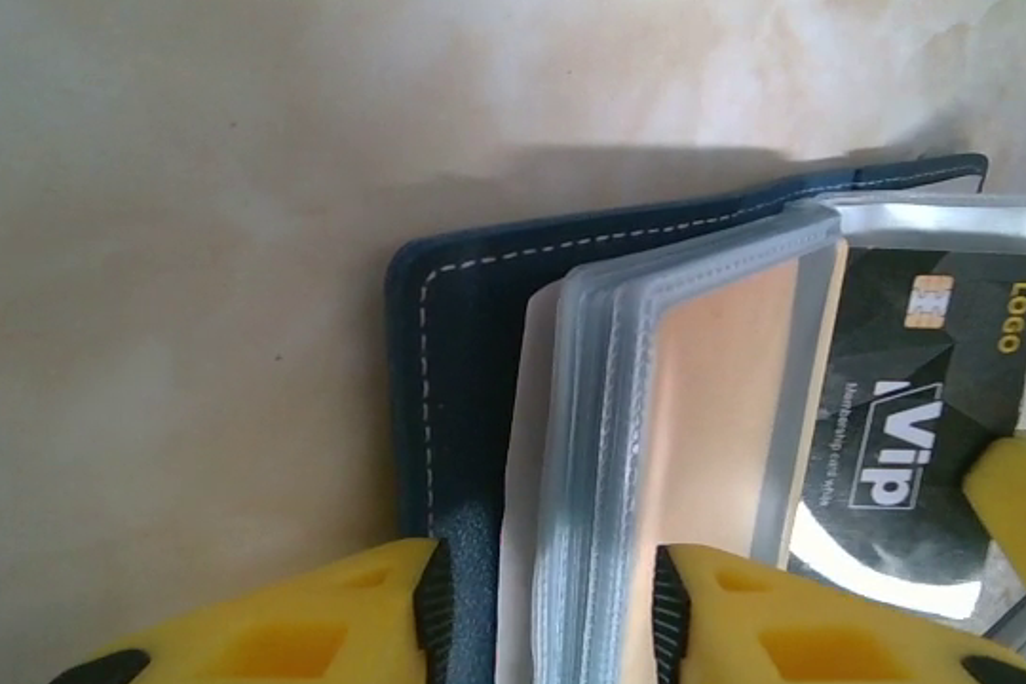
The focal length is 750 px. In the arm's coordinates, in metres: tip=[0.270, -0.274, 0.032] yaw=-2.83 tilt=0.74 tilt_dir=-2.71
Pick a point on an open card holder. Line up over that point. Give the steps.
Open card holder: at (451, 375)
Going straight down, the gripper lands at: (554, 577)
Error right in the picture ≈ -0.006 m
Error up in the picture ≈ 0.026 m
Picture right, in the arm's axes = (cos(yaw), sin(yaw)) = (cos(-2.83), sin(-2.83)) = (-0.952, -0.307)
Picture up, in the arm's axes = (-sin(yaw), cos(yaw)) = (0.307, -0.952)
Move = error right × picture right + error up × picture up = -0.006 × (-0.952, -0.307) + 0.026 × (0.307, -0.952) = (0.014, -0.023) m
New position = tip + move = (0.270, -0.274) + (0.014, -0.023) = (0.284, -0.297) m
Distance to move = √(0.014² + (-0.023)²) = 0.027 m
Lined up before moving (within 0.02 m)? 0.027 ≥ 0.02, so no
